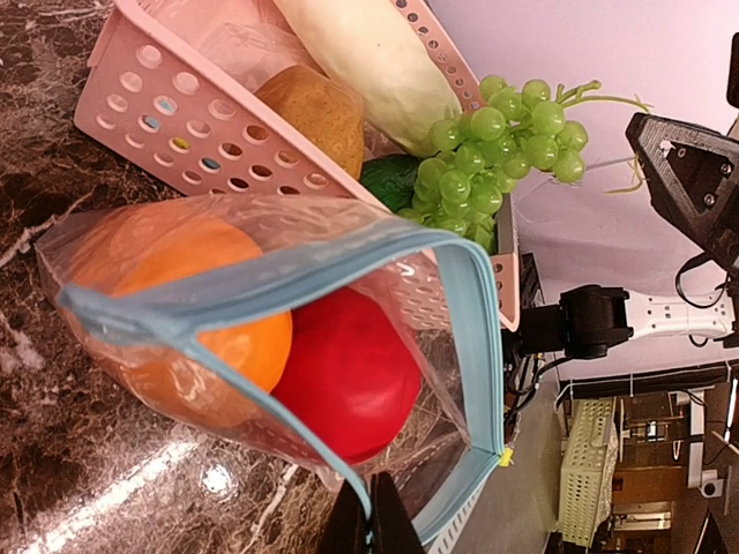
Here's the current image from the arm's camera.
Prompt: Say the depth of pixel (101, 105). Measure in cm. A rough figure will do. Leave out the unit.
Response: 11

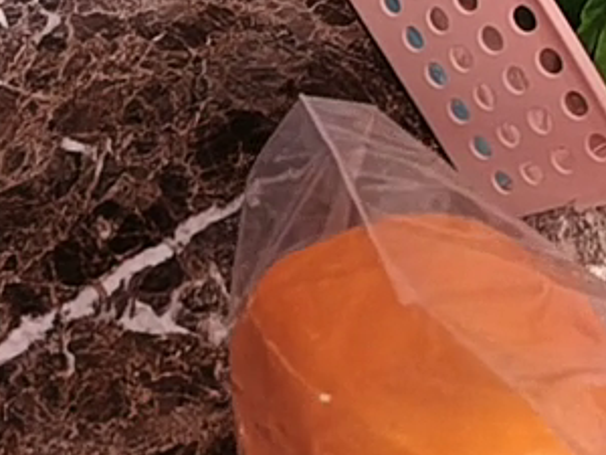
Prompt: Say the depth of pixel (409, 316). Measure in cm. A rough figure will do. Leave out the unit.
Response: 10

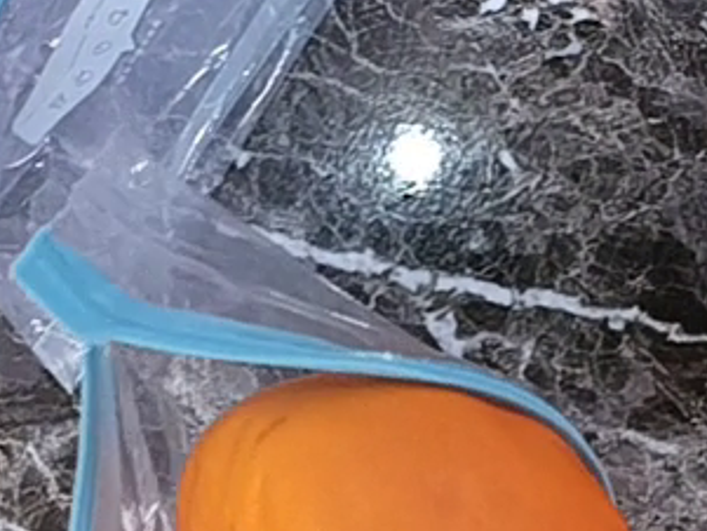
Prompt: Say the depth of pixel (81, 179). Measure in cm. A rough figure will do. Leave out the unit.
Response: 30

